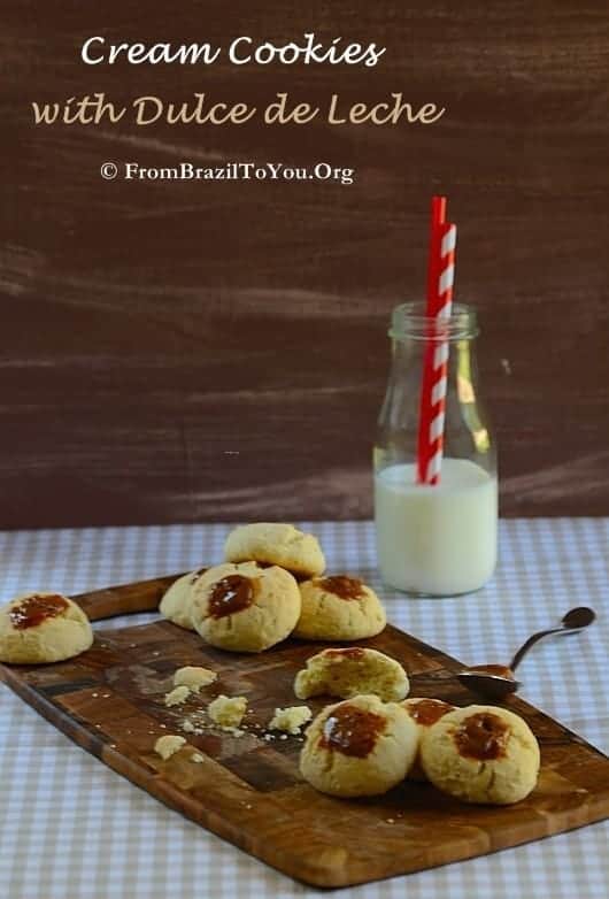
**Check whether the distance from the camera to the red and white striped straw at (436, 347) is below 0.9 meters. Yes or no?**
no

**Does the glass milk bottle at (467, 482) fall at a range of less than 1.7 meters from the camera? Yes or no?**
yes

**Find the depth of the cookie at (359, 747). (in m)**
0.97

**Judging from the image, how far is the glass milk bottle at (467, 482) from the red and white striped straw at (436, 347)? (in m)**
0.07

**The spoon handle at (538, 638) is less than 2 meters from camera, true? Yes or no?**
yes

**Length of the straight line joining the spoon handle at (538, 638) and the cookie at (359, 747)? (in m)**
0.18

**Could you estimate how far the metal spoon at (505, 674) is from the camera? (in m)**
1.07

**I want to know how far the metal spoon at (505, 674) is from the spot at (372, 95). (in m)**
0.34

